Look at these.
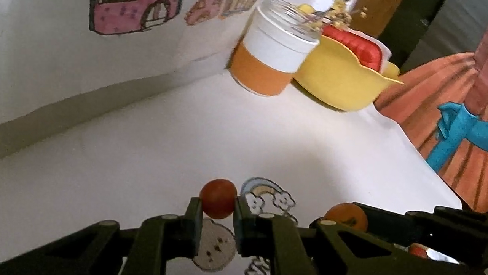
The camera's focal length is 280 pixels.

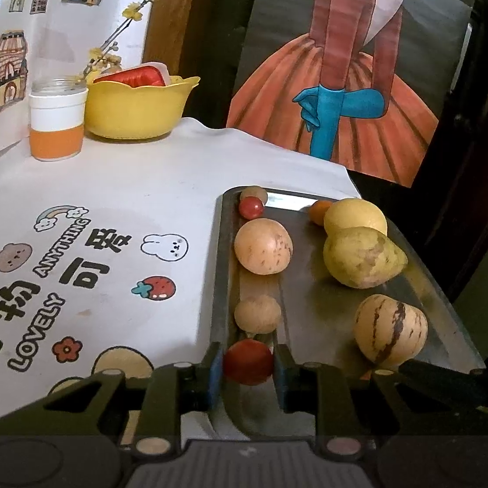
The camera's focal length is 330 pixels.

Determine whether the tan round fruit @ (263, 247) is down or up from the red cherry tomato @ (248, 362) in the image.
up
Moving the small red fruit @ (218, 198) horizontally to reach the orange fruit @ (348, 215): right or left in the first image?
right
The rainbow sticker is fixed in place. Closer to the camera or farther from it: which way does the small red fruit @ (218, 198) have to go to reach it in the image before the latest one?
farther
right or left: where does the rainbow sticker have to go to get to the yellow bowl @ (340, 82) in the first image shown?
right
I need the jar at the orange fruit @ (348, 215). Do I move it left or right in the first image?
right
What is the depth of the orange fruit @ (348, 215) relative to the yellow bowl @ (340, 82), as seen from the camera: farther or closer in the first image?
closer
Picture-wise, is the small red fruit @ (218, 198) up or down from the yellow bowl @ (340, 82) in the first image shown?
down
